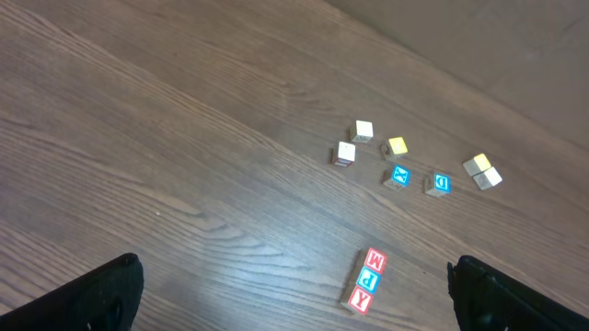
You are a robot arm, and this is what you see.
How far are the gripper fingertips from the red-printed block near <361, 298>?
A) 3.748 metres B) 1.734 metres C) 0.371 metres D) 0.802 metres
C)
